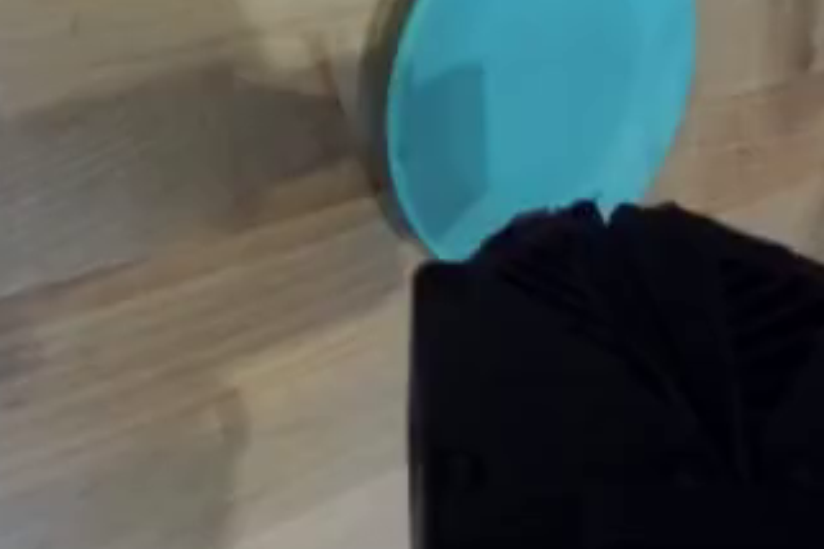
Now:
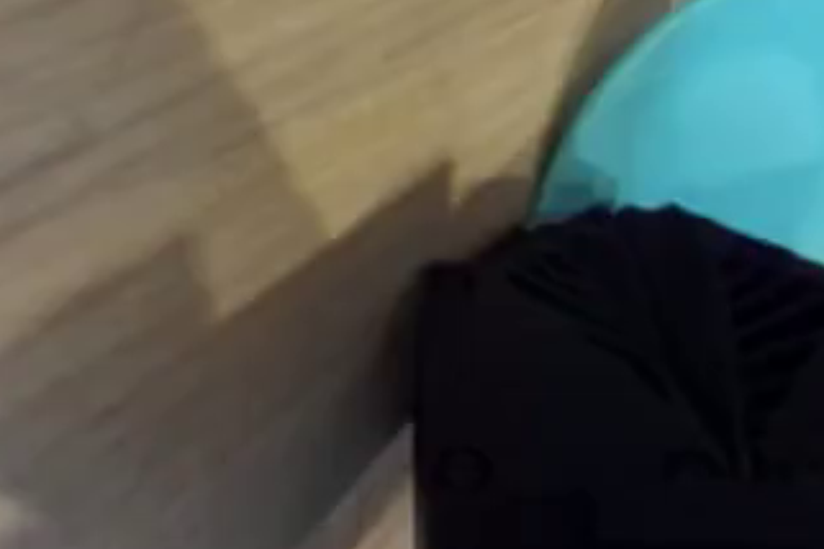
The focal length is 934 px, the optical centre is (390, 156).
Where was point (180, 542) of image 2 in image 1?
[110, 101]
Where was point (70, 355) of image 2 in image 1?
out of view
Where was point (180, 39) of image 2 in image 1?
out of view
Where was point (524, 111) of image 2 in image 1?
out of view
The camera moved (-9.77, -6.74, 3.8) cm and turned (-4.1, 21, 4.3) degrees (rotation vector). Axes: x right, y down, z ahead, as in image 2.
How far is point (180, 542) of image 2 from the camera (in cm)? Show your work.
Same point in image 1: (110, 101)
Lens distortion: small
Corrected for the turn = (110, 101) rotated by (4.1, -21, -4.3) degrees = (-343, 55)
Disparity in x = -343 - 180 = -523 px
Pixels from centre = -343 - 390 = -733 px
Depth = (focal length × move right - pixels from centre × move ahead) / disparity = (934 × (-9.77) - (-733) × 3.8) / (-523) = (-9125.18 - (-2785.4)) / (-523) = -6339.78 / (-523) = 12.1 cm
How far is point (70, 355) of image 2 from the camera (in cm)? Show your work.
Same point in image 1: out of view, so can't triangulate
Depth ≈ 9.4 cm
